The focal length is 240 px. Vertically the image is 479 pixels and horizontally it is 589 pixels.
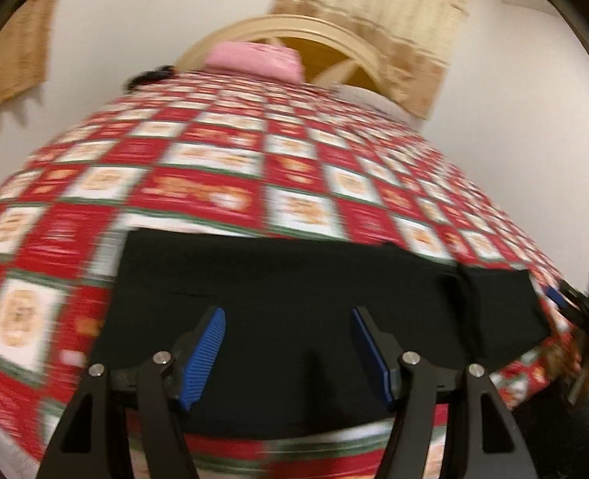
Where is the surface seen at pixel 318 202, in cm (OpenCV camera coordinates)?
(3.1, -4.7, 30.4)

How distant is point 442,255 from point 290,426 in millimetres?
314

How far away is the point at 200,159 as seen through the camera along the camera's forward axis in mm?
310

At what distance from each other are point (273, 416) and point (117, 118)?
1.928 ft

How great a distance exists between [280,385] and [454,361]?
164 millimetres

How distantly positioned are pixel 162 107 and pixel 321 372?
0.61 metres

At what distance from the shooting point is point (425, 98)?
156.1 centimetres

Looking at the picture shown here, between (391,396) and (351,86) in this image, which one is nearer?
(391,396)

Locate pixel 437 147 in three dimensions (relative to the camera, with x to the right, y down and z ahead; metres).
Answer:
(1.377, -0.898, 1.897)

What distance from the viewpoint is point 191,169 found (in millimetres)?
286

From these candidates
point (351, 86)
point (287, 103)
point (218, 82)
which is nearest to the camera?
point (287, 103)

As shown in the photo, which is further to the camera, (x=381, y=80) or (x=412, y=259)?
(x=381, y=80)

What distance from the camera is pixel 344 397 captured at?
0.13 m

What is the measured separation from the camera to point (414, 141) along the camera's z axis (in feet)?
3.40

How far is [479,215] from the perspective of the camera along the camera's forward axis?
0.51 m

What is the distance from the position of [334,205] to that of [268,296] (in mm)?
179

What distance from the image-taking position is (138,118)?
381mm

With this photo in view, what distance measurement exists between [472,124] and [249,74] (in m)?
2.06

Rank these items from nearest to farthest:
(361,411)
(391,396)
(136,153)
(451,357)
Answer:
(391,396)
(361,411)
(451,357)
(136,153)

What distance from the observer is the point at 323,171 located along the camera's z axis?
1.225 feet

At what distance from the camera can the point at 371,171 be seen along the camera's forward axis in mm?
440

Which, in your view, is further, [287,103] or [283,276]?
[287,103]

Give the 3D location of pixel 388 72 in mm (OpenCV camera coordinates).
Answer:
(743, -1301, 1430)
